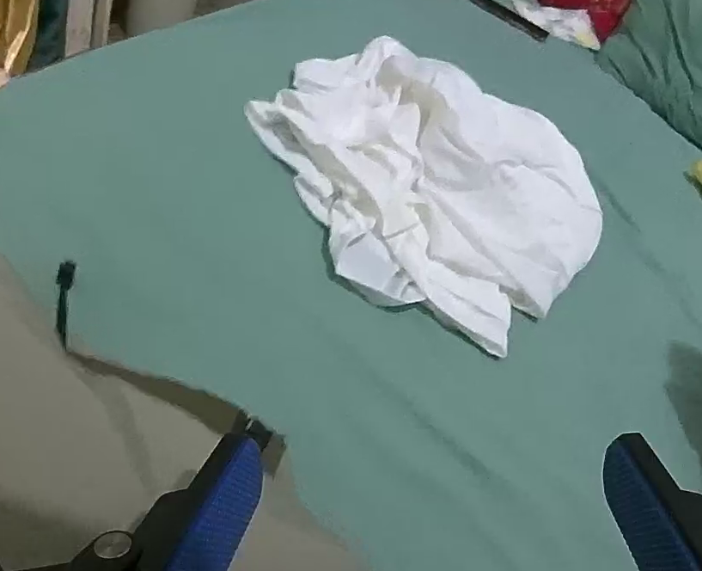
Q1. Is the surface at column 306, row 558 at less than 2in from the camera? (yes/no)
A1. No.

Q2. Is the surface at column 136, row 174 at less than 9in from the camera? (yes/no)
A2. No.

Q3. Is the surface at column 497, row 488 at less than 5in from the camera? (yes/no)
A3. No.

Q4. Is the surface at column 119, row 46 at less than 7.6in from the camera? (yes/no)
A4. No.

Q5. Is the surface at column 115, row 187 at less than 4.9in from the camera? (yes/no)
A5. No.

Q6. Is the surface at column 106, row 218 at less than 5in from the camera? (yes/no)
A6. No.

